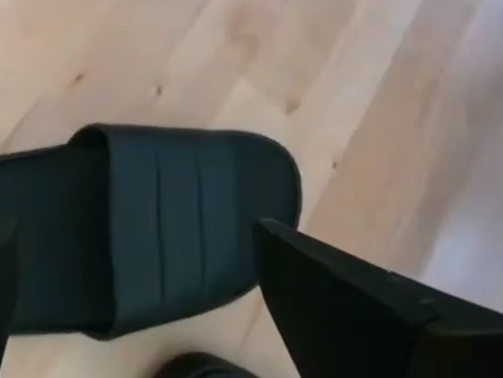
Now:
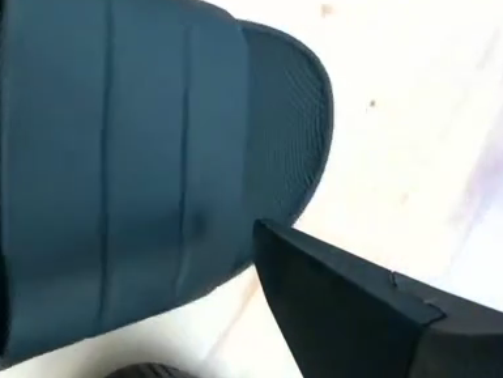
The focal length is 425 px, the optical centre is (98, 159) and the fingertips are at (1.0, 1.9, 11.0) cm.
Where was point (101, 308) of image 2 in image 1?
[162, 300]
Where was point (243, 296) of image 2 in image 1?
[256, 305]
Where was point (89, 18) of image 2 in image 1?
[150, 156]
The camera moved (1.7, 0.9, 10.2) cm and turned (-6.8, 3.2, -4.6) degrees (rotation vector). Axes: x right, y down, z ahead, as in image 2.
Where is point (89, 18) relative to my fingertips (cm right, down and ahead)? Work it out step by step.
Match in image 1: (150, 156)
Lens distortion: small
Without the rotation = (150, 156) rotated by (6.8, -3.2, 4.6) degrees = (128, 109)
Parallax in y = 109 - 18 = 91 px
Pixels from centre = 109 - 159 = -50 px
Depth = (focal length · move down - pixels from centre · move ahead) / parallax = (425 · 0.9 - (-50) · 10.2) / 91 = (382.5 - (-510)) / 91 = 892.5 / 91 = 9.8 cm
Right of the camera = (x - centre x) · depth / focal length = (89 - 98) · 9.8 / 425 = -0.2 cm
Down from the camera = (y - centre y) · depth / focal length = (18 - 159) · 9.8 / 425 = -3.3 cm
Offset = (right, down, depth) - fingertips = (-0.2, -3.3, 9.8) - (1.0, 1.9, 11.0) = (-1.2, -5.2, -1.2) cm
Between the fingers? no
